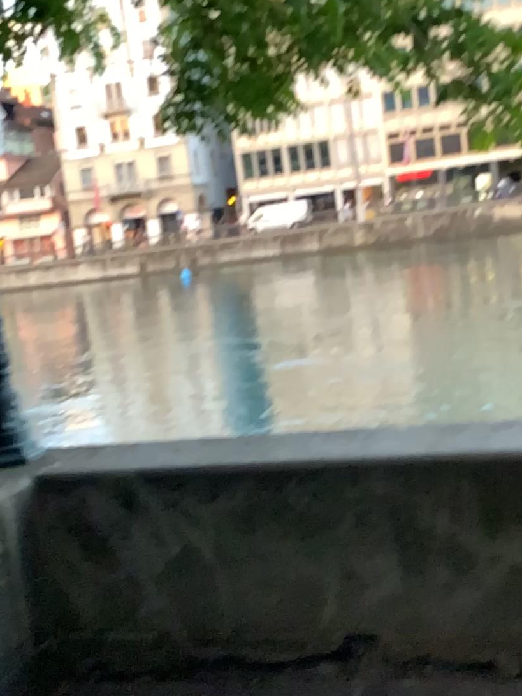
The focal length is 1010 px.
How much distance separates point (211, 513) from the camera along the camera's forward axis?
3.55 meters

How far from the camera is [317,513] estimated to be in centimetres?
341

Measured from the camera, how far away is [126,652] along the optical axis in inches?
146

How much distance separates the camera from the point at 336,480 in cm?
336

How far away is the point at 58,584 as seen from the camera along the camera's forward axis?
373 centimetres

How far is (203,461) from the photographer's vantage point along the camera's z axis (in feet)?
11.8

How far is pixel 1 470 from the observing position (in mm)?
3722

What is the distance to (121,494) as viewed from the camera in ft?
12.0

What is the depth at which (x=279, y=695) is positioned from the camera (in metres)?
3.36
